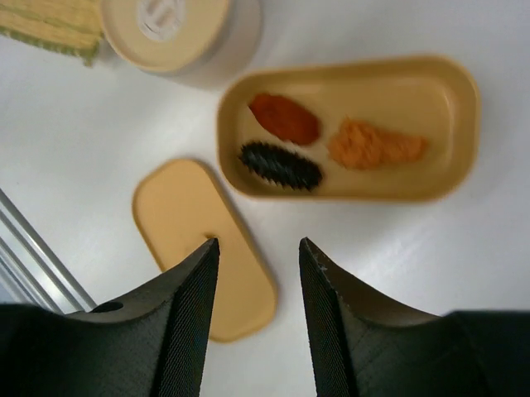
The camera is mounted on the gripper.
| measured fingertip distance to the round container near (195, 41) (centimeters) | 16.6 |
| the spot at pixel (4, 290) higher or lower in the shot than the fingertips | lower |
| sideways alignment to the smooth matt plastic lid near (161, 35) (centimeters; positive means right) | -7.5 |
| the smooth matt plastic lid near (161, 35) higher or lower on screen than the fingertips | higher |
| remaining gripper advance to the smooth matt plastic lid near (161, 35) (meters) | 0.173 |
